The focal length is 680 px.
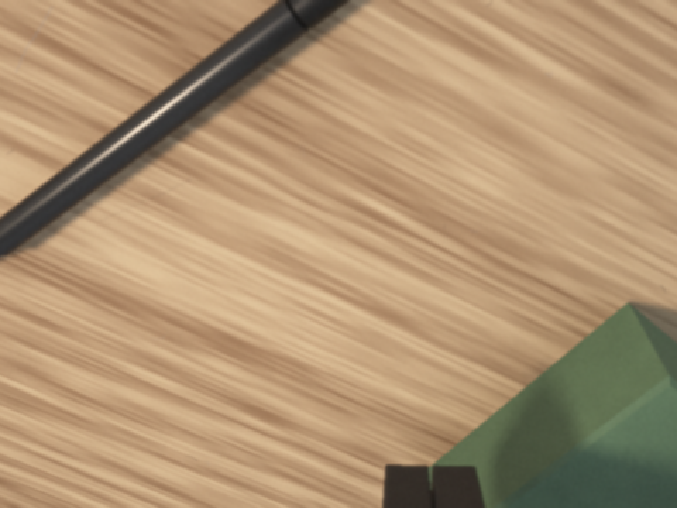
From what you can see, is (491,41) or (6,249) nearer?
(491,41)

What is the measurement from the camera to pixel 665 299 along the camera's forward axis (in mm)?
155

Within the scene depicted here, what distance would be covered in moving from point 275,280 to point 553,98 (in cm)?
7.4

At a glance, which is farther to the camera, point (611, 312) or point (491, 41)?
point (611, 312)

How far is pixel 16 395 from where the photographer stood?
0.611 feet

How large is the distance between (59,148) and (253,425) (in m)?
0.085

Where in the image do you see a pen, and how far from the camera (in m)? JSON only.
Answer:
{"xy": [151, 124], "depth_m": 0.140}

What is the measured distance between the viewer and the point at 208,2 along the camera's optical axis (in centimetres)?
13.6

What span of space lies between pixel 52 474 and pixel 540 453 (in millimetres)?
138

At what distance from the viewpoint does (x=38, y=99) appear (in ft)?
0.487

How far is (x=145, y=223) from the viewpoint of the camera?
159 mm

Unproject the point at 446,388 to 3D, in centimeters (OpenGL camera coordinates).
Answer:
(2.7, -3.4, -17.2)

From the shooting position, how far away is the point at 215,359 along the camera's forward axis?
6.87 inches

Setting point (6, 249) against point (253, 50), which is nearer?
point (253, 50)

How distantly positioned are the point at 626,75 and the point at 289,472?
13.2 cm

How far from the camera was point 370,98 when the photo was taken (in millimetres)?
141

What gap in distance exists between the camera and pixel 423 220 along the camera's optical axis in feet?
0.499

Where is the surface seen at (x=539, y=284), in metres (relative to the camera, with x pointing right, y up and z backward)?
(0.047, -0.007, -0.156)

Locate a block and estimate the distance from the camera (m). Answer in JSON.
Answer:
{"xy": [615, 429], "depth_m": 0.135}
